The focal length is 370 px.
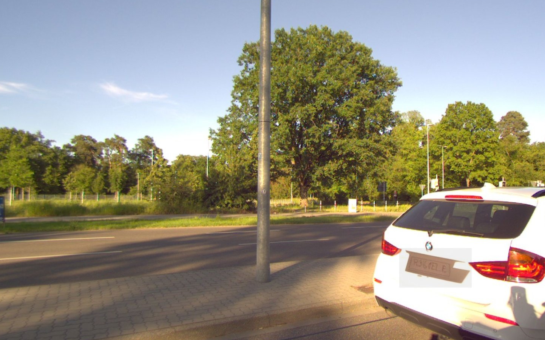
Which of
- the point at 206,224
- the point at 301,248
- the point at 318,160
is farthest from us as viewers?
the point at 318,160

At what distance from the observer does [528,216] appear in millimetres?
2636

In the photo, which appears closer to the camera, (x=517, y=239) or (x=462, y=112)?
(x=517, y=239)

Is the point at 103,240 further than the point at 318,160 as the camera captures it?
No

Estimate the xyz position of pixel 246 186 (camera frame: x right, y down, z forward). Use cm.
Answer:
(-188, 120, 2803)

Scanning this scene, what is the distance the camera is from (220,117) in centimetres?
4642

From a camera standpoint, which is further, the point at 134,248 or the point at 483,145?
the point at 483,145

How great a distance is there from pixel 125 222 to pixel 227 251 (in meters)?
8.72

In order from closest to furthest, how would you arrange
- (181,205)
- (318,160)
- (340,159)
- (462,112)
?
(181,205)
(340,159)
(318,160)
(462,112)

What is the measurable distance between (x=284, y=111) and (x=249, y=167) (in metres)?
10.4

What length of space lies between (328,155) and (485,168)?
45.5 m

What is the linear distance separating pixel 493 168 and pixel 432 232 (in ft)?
266

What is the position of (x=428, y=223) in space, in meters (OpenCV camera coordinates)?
(1.23, 0.40, 2.84)

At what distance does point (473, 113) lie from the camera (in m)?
73.1

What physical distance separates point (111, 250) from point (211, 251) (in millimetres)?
2303

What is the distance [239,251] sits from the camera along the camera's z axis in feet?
28.5

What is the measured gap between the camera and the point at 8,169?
3856 cm

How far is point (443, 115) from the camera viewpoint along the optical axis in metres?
76.1

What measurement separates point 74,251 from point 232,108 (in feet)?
121

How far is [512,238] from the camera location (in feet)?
8.04

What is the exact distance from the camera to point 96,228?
47.9 ft

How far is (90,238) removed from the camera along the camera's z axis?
11045 millimetres

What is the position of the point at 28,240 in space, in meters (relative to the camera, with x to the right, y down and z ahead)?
(-6.63, 1.85, 10.60)
